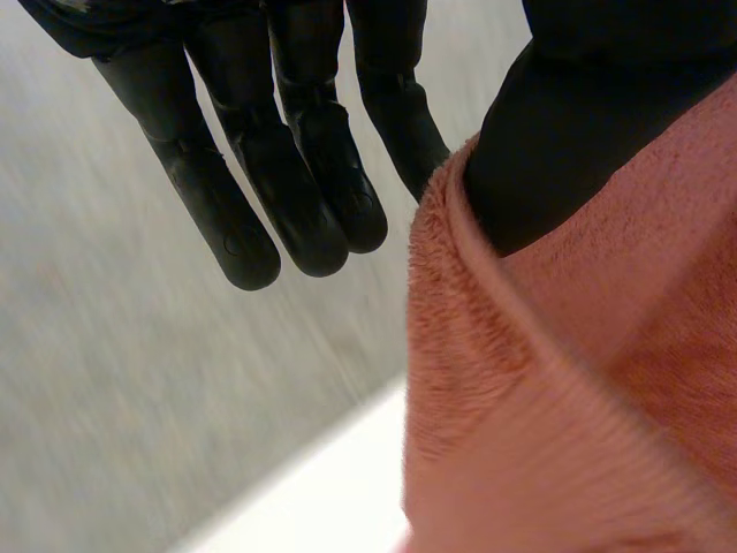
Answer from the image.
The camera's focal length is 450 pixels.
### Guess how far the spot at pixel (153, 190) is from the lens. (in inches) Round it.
24 in

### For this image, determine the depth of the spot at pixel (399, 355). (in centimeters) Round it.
75 cm

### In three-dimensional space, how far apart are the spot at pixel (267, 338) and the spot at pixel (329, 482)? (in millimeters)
227 mm

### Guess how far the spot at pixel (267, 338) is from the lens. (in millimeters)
674 mm

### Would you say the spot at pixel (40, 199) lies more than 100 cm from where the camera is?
No

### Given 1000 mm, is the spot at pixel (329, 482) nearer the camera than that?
Yes

